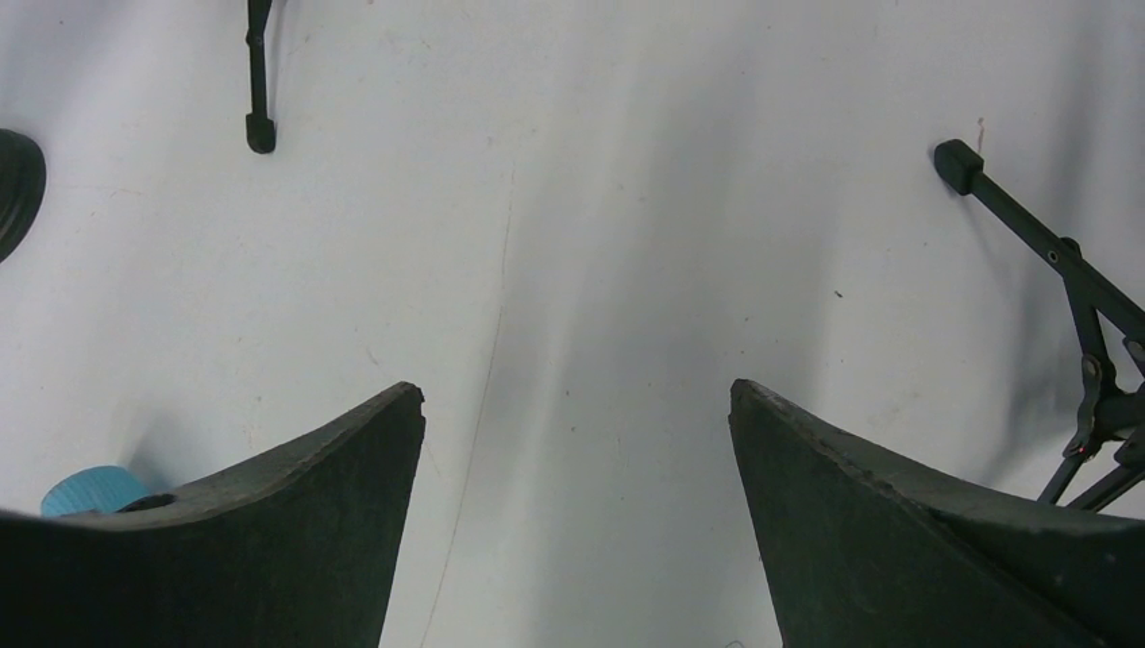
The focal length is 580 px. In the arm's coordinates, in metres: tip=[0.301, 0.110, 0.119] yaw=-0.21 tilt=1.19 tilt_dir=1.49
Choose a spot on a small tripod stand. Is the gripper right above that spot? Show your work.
Small tripod stand: pixel (1110, 412)
Going straight down, the gripper lands at: (651, 433)
Error right in the image ≈ 0.151 m
Error up in the image ≈ 0.000 m
Image right, in the arm's axes = (cos(yaw), sin(yaw)) = (cos(-0.21), sin(-0.21)) = (0.978, -0.208)
Image up, in the arm's axes = (-sin(yaw), cos(yaw)) = (0.208, 0.978)
Move = error right × image right + error up × image up = 0.151 × (0.978, -0.208) + 0.000 × (0.208, 0.978) = (0.148, -0.031) m
Goal = tip + move = (0.301, 0.110) + (0.148, -0.031) = (0.449, 0.079) m
Length of the move = √(0.148² + (-0.031)²) = 0.151 m
Lined up (within 0.02 m)? 0.151 ≥ 0.02, so no
